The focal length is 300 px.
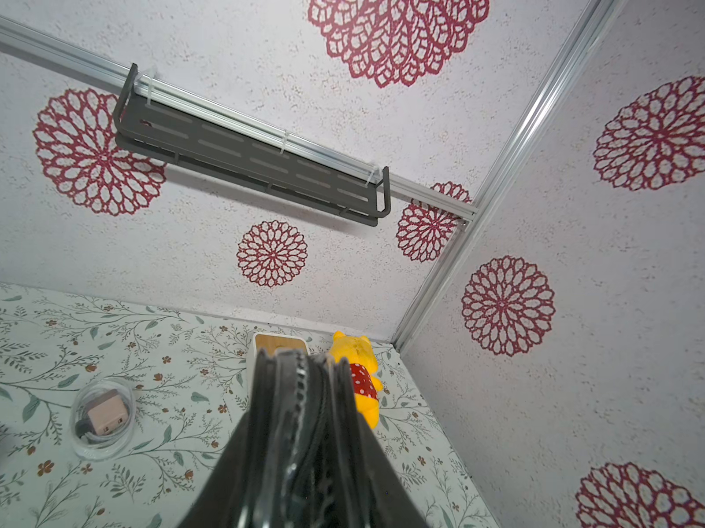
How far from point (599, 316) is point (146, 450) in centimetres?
76.3

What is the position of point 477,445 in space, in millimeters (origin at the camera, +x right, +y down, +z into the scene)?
(275, 386, 720)

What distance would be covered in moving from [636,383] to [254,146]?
0.720m

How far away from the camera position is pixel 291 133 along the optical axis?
1.776 ft

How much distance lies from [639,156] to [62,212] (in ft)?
3.419

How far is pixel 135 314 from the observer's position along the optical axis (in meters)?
0.553

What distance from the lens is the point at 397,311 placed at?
0.906 meters

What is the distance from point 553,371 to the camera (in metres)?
0.630

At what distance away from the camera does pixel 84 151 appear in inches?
18.07

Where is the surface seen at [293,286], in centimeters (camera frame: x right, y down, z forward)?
(-15.7, 5.3, 74.5)

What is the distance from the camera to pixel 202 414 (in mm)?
461

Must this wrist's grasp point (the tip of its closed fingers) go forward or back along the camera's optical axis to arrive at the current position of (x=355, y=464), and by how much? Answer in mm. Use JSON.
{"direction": "back", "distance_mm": 34}

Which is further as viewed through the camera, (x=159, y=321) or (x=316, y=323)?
(x=316, y=323)

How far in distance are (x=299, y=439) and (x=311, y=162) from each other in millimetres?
564

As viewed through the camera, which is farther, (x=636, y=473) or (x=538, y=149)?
(x=538, y=149)

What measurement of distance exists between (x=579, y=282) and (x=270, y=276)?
0.629 m

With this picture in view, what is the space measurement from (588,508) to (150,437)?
0.710 metres

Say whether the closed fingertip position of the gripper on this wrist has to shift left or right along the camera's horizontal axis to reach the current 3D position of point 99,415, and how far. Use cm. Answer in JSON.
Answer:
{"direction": "left", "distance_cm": 33.8}

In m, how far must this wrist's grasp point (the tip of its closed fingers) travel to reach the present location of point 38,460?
0.475

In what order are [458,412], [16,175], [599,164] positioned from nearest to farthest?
[16,175] < [599,164] < [458,412]

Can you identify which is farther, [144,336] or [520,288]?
[520,288]

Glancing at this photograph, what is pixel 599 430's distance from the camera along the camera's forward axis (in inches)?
22.00

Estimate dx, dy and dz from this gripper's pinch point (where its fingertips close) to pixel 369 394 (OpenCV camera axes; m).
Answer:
(0.042, 0.193, 0.503)

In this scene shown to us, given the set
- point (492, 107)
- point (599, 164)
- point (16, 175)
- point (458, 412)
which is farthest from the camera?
point (458, 412)

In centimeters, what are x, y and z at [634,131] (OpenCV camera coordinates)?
(48.1, -21.7, 59.1)

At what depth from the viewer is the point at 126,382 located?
440 mm

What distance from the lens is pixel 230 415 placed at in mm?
486
